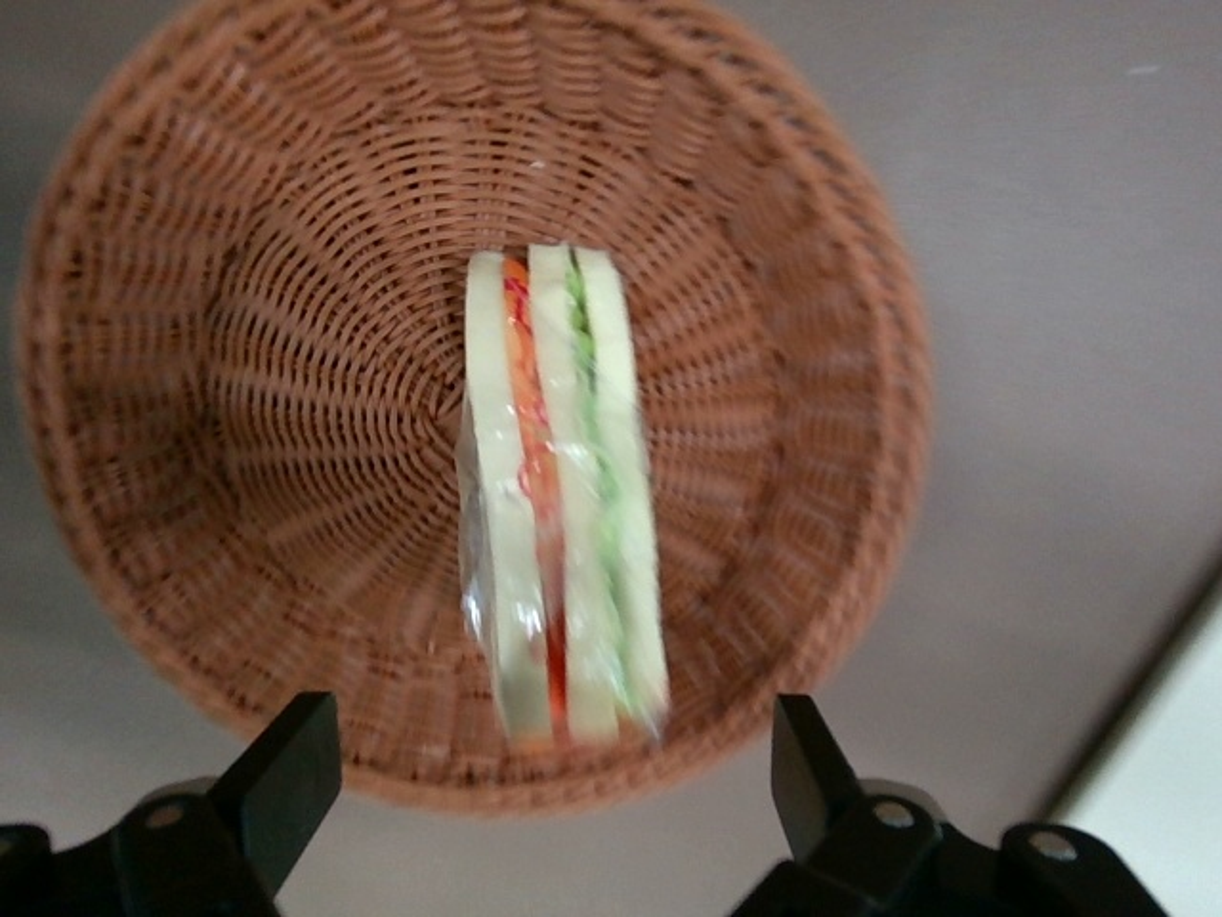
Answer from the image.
<question>How far is the basket at (x=273, y=199) away from the sandwich at (x=569, y=616)? Tell me briefly.</question>
<answer>~181 mm</answer>
<question>Quick check: width of the sandwich at (x=569, y=616)? Tell me briefly.</question>
<answer>Maybe 48 mm.</answer>
<question>Which is farther away in this picture, the basket at (x=273, y=199) or the sandwich at (x=569, y=616)? Tell me briefly.</question>
<answer>The more distant is the basket.</answer>
<question>What's the end-to-end length of the sandwich at (x=569, y=616)? Tell me briefly.</question>
<answer>Around 147 mm long.</answer>
